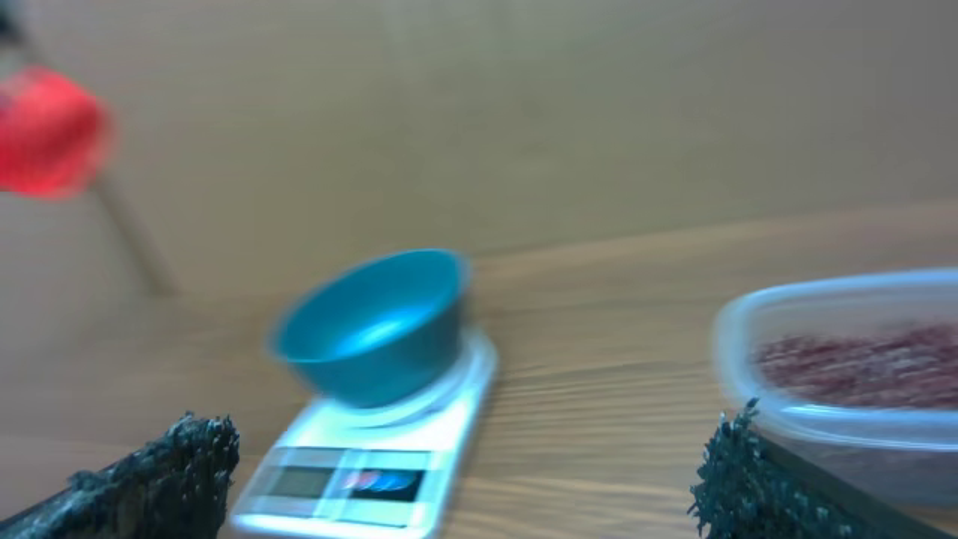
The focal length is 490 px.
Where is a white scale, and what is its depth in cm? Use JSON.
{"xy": [354, 478], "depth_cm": 34.3}
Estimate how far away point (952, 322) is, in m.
0.27
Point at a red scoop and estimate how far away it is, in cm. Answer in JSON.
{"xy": [54, 128], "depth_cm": 25.5}
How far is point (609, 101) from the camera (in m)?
0.55
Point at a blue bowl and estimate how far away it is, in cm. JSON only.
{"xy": [383, 301], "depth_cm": 48.0}
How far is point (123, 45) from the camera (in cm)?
73.4
